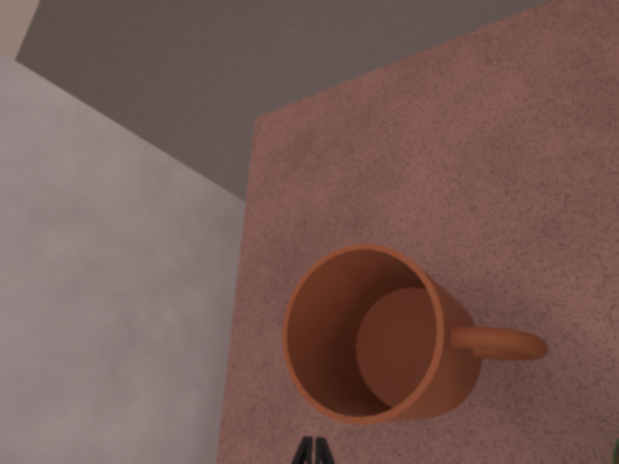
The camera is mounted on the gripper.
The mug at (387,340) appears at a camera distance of 10.6 in.
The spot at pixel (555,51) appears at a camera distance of 11.1 in.
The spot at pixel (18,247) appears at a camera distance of 14.5 in.
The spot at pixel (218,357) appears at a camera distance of 21.9 in.
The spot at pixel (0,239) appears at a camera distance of 14.0 in.
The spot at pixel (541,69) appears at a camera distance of 11.1 in.
